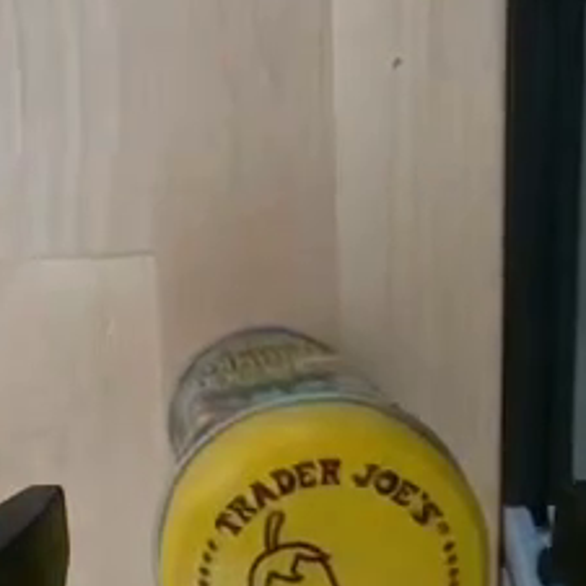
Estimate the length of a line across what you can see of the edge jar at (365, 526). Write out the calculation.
Real size ≈ 4.6 cm
Edge pixels: (159, 526), (486, 526)
Apparent size = 486 - 159 = 327 px
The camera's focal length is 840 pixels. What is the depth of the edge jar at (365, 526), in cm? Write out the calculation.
Distance = focal length · real size / apparent size = 840 · 4.6 / 327 = 11.8 cm
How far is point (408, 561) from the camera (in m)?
0.117
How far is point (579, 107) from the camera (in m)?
0.213
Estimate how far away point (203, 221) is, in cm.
21.4
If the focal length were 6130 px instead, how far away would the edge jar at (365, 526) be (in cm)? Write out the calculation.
Distance = focal length · real size / apparent size = 6130 · 4.6 / 327 = 86.2 cm
